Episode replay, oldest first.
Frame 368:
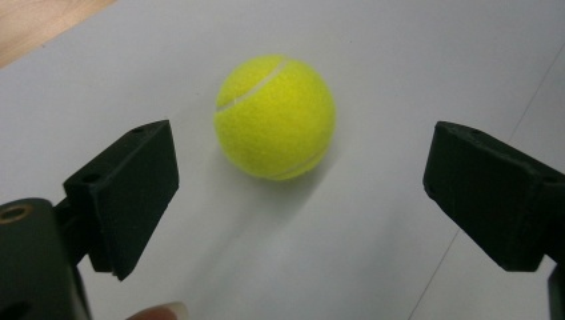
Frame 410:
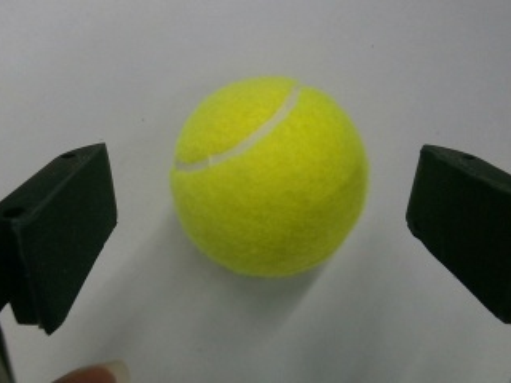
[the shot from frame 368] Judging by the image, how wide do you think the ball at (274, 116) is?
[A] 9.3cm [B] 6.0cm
B
